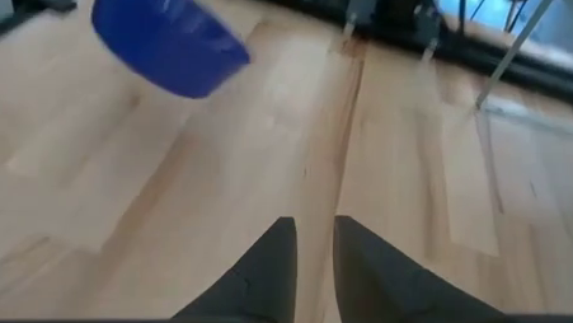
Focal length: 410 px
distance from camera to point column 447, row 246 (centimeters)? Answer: Around 32.2 centimeters.
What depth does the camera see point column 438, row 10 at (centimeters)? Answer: Around 56.6 centimeters.
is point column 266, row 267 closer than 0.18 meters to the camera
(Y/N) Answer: Y.
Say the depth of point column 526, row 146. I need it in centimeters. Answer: Around 45.0 centimeters.
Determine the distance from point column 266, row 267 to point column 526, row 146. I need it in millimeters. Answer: Around 460 millimeters.
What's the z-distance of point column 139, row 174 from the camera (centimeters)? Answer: Around 30.1 centimeters.
